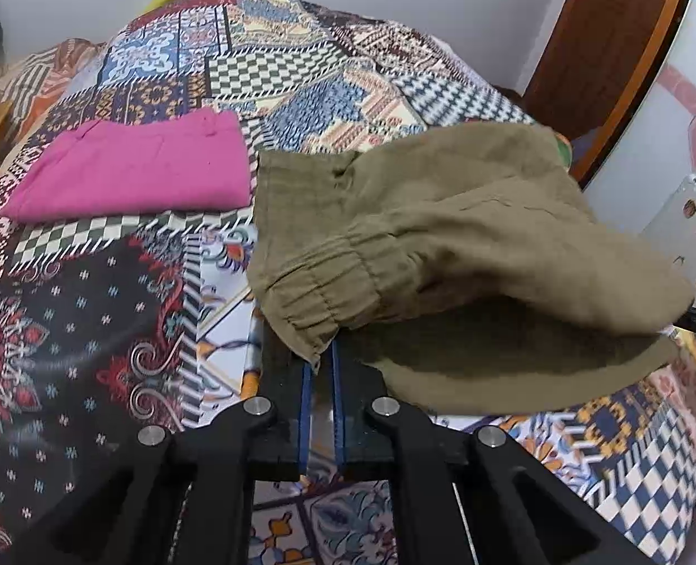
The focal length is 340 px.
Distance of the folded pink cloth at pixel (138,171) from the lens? 24.9 centimeters
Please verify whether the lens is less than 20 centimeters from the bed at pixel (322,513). yes
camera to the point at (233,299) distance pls 21.4 centimeters
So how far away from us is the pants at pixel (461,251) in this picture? 12.6 centimeters
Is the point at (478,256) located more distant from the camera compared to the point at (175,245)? no
